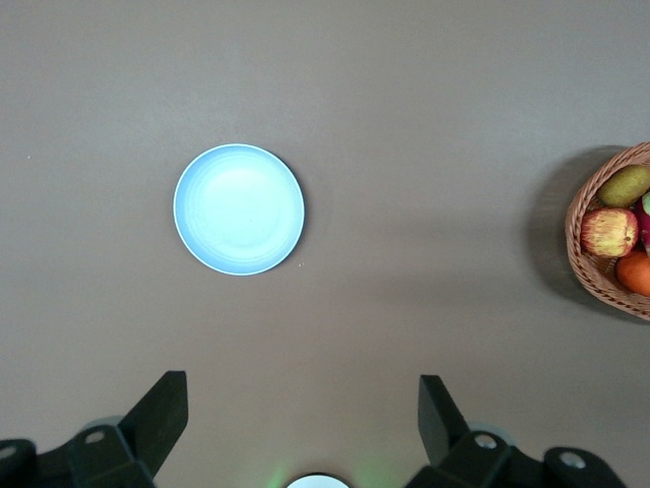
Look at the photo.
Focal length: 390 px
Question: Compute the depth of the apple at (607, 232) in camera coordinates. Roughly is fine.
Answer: 0.53 metres

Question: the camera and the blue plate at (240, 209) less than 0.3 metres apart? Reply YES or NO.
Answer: NO

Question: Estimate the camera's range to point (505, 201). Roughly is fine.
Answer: 0.61 metres

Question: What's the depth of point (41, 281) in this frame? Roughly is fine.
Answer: 0.64 metres

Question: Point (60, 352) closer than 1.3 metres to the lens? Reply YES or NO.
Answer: YES

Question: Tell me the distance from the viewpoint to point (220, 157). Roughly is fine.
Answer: 0.59 metres

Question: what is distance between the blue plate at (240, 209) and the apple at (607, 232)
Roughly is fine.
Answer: 0.53 metres

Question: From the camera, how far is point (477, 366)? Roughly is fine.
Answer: 0.66 metres

